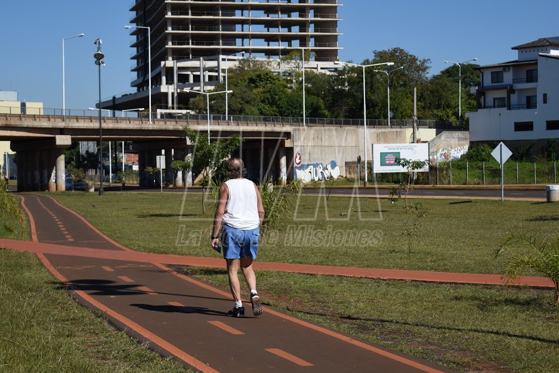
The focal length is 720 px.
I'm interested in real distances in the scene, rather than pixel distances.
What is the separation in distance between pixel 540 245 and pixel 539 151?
65.3m

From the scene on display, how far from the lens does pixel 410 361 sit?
7.06 metres

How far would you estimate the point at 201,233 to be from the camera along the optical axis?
2255 centimetres

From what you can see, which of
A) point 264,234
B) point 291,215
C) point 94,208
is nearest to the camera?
point 264,234

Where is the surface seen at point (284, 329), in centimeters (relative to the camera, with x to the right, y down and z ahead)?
(6, 172, 863)

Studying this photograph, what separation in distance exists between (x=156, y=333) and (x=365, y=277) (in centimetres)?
542

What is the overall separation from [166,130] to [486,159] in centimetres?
3272

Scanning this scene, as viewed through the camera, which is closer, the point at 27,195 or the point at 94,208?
the point at 94,208

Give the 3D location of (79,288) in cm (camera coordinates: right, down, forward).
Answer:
(-328, 167, 1170)

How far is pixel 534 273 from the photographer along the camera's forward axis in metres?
12.9

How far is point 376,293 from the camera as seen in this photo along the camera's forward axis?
1111cm

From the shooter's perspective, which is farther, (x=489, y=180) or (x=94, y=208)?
(x=489, y=180)

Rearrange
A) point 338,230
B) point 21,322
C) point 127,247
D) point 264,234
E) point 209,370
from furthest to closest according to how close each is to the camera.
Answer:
point 338,230 > point 127,247 > point 264,234 > point 21,322 > point 209,370

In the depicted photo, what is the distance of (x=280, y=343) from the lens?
7887 millimetres

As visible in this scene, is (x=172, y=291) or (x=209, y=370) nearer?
(x=209, y=370)

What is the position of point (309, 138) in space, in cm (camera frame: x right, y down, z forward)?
(329, -527, 7900)

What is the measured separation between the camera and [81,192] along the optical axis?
212 feet

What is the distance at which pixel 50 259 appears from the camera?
52.3ft

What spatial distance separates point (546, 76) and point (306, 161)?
26347mm

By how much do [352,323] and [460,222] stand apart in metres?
17.0

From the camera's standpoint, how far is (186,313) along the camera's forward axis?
964 cm

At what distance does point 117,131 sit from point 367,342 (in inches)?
2579

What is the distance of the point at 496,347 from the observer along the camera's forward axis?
7562 mm
